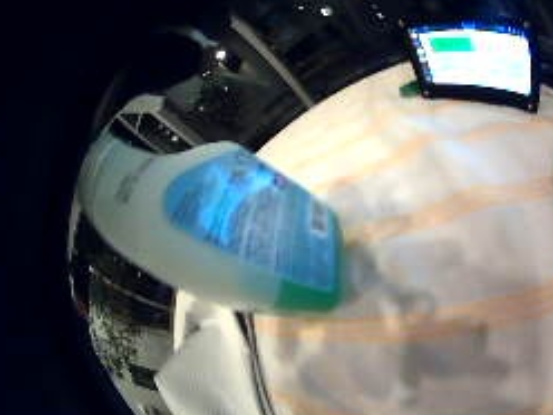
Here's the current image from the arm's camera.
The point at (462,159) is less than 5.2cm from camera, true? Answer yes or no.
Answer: no
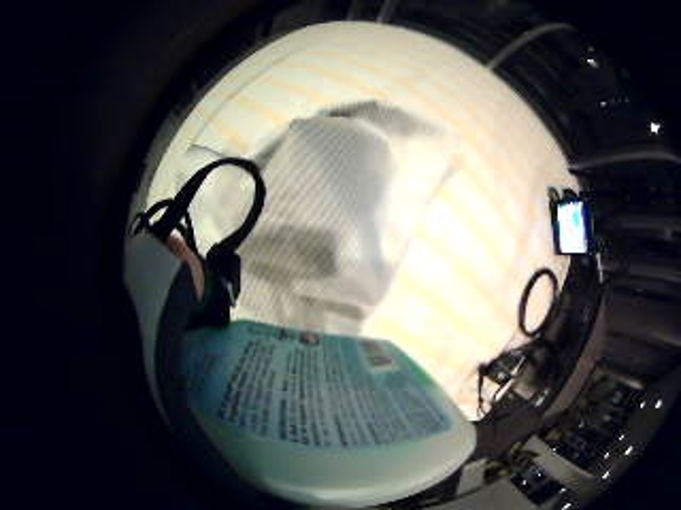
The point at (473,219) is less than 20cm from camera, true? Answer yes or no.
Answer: no
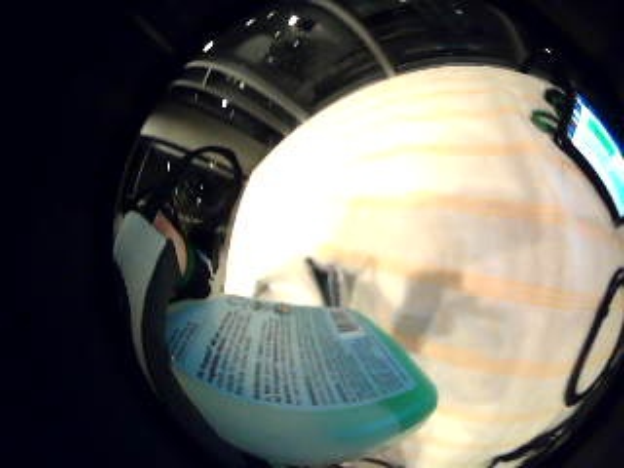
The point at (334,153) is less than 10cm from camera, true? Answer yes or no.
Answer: no
